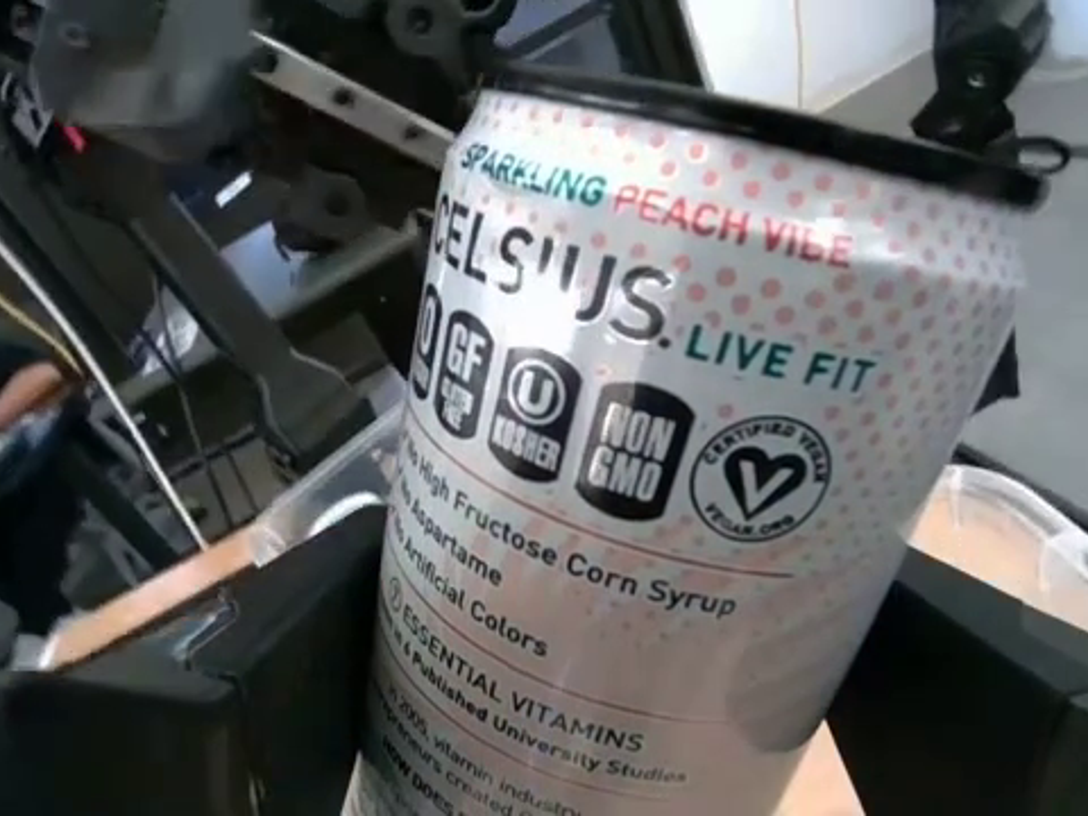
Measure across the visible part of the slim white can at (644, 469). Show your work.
Actual span: about 5.0 cm
Edge pixels: (404, 433), (917, 511)
Span in the image = sqrt((917 - 404)^2 + (511 - 433)^2) = 519 px
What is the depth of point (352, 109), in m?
0.189
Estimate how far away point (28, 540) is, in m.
2.341
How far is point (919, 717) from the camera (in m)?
0.071
